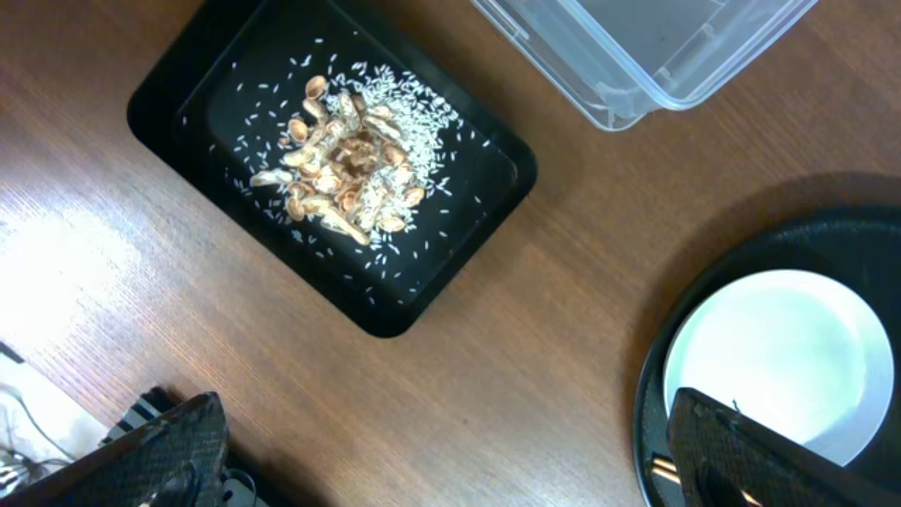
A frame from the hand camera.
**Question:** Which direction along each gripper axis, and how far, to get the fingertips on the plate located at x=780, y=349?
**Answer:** Right 11.0 inches, then down 6.7 inches, then forward 9.5 inches

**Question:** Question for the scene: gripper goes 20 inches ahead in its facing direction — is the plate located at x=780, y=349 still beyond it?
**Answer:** No

